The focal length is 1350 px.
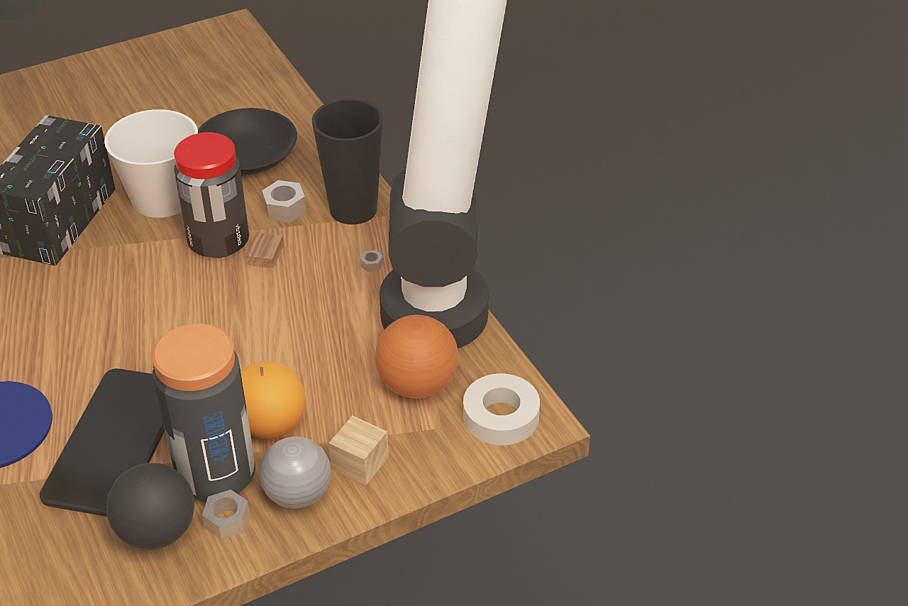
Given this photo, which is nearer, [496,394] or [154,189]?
[496,394]

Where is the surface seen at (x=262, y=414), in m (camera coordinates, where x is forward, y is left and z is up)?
(1.093, 0.156, -0.090)

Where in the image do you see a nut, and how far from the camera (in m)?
(222, 505), 1.073 m

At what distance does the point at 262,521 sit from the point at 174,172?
36.0 cm

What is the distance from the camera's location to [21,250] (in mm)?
1291

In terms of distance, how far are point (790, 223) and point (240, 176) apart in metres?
1.50

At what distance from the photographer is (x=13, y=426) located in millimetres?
1139

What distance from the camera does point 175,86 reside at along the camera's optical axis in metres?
1.51

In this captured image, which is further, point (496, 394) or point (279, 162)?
point (279, 162)

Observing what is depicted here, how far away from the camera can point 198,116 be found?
147.0 centimetres

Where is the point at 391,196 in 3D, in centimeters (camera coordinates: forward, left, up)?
(117.4, 5.4, 9.3)

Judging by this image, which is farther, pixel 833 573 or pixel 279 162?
pixel 833 573

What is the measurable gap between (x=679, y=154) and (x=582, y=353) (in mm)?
597

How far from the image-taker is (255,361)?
3.936 feet

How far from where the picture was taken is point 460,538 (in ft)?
6.54

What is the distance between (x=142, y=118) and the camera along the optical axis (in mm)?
1346

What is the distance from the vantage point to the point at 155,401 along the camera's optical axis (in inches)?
45.40

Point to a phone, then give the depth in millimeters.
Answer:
[106, 442], 1120 millimeters

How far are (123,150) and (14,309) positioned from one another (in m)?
0.20
